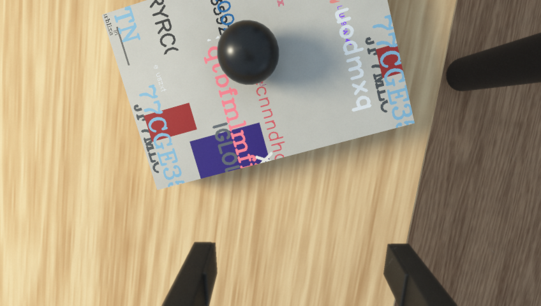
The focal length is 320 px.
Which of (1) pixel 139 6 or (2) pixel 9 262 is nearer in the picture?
(1) pixel 139 6

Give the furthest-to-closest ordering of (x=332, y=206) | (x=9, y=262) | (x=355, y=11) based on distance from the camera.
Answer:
(x=9, y=262) → (x=332, y=206) → (x=355, y=11)

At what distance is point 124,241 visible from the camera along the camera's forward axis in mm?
306

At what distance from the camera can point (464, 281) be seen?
3.087 feet

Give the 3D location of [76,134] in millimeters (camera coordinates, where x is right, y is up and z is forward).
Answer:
(-178, 17, 295)

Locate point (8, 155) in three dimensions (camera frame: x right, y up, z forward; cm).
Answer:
(-24.6, -0.3, 30.2)

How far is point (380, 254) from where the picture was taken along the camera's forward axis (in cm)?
29.0

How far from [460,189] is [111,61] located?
937mm

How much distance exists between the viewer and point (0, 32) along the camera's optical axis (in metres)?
0.29

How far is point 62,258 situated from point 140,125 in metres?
0.17

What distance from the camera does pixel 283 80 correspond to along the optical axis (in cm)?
24.4

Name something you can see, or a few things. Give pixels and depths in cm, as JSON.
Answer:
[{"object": "book", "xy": [273, 116], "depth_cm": 24.8}, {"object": "ball", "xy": [247, 52], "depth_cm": 20.2}]

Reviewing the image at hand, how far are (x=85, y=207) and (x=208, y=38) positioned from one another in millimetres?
197

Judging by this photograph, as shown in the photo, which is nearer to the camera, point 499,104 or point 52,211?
point 52,211

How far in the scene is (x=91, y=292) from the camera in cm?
31.5

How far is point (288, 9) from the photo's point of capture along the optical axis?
0.779 ft

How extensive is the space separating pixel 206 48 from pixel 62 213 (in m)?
0.21

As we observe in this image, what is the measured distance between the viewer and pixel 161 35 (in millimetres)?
246
